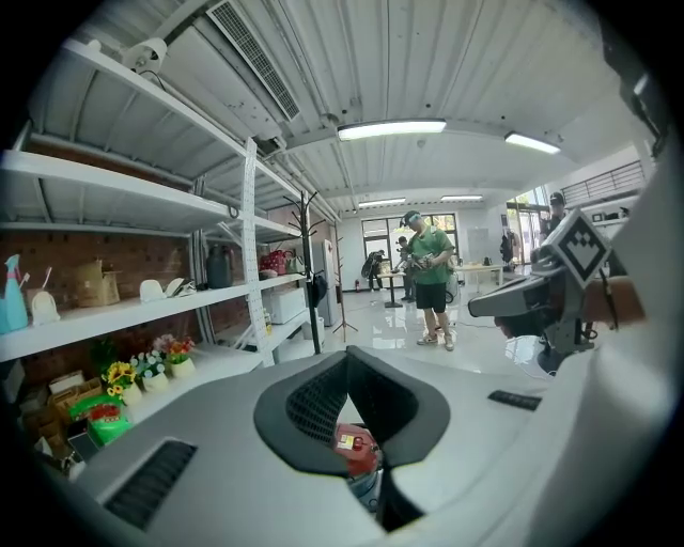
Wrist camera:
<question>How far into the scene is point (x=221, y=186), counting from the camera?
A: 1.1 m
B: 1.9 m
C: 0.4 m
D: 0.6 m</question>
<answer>A</answer>
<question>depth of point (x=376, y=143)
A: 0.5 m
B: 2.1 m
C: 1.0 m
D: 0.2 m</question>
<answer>B</answer>
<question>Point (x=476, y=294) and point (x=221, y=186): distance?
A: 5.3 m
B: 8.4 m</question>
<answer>A</answer>
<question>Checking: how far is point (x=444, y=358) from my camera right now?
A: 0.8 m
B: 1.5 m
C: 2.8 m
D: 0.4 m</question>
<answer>B</answer>
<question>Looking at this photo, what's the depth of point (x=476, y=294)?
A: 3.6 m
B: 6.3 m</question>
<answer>A</answer>
